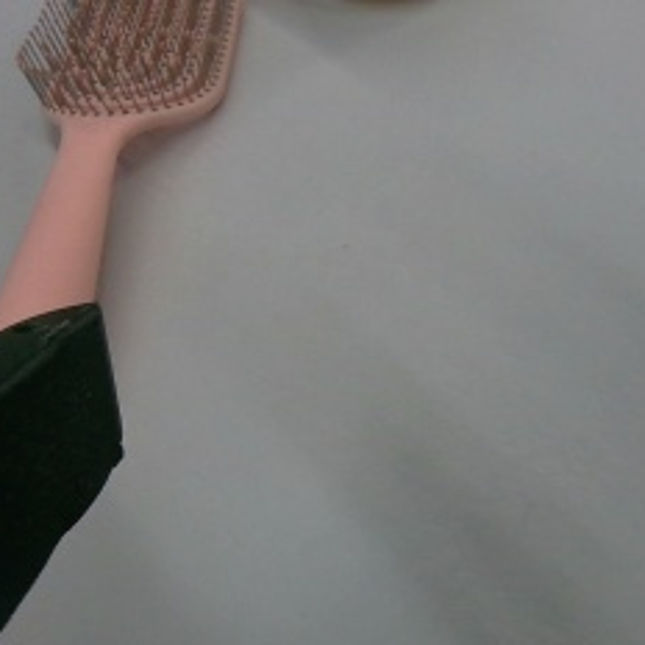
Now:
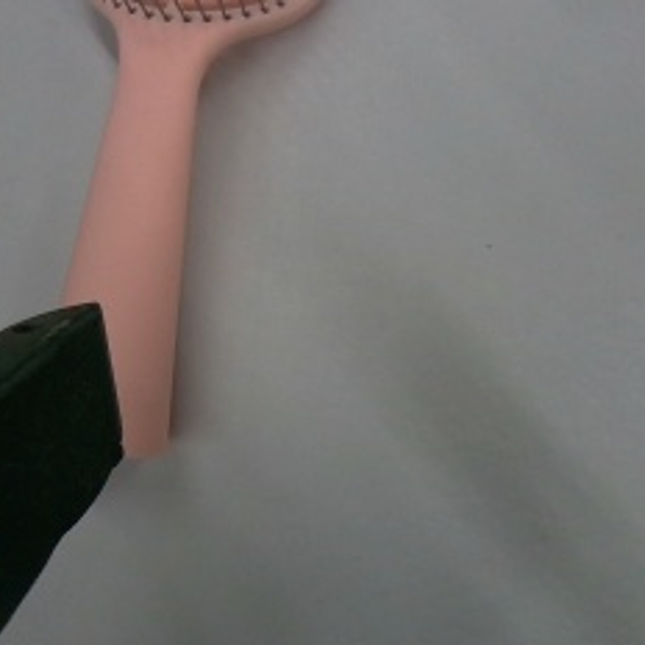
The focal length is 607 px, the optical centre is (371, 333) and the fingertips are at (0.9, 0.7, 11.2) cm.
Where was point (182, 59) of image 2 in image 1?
[104, 135]
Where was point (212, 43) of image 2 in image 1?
[129, 125]
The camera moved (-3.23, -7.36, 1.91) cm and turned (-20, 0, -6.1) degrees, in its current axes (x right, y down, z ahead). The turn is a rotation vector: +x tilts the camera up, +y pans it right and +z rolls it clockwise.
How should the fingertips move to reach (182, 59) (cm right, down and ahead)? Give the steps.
In image 1: (104, 135)
Lens distortion: small
Corrected for the turn = (104, 135) rotated by (20, 0, 6.1) degrees = (86, -179)
Parallax in y = -179 − 59 = -238 px
Pixels from centre = -179 − 333 = -512 px
Depth = (focal length × move down − pixels from centre × move ahead) / parallax = (607 × (-7.36) − (-512) × 1.91) / (-238) = (-4467.52 − (-977.92)) / (-238) = -3489.6 / (-238) = 14.7 cm
Right of the camera = (x − centre x) × depth / focal length = (182 − 371) × 14.7 / 607 = -4.6 cm
Down from the camera = (y − centre y) × depth / focal length = (59 − 333) × 14.7 / 607 = -6.6 cm
Offset = (right, down, depth) − fingertips = (-4.6, -6.6, 14.7) − (0.9, 0.7, 11.2) = (-5.5, -7.3, 3.5) cm
Between the fingers? no
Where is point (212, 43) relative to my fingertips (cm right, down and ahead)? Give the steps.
In image 1: (129, 125)
Lens distortion: small
Corrected for the turn = (129, 125) rotated by (20, 0, 6.1) degrees = (116, -190)
Parallax in y = -190 − 43 = -233 px
Pixels from centre = -190 − 333 = -523 px
Depth = (focal length × move down − pixels from centre × move ahead) / parallax = (607 × (-7.36) − (-523) × 1.91) / (-233) = (-4467.52 − (-998.93)) / (-233) = -3468.59 / (-233) = 14.9 cm
Right of the camera = (x − centre x) × depth / focal length = (212 − 371) × 14.9 / 607 = -3.9 cm
Down from the camera = (y − centre y) × depth / focal length = (43 − 333) × 14.9 / 607 = -7.1 cm
Offset = (right, down, depth) − fingertips = (-3.9, -7.1, 14.9) − (0.9, 0.7, 11.2) = (-4.8, -7.8, 3.7) cm
Between the fingers? no
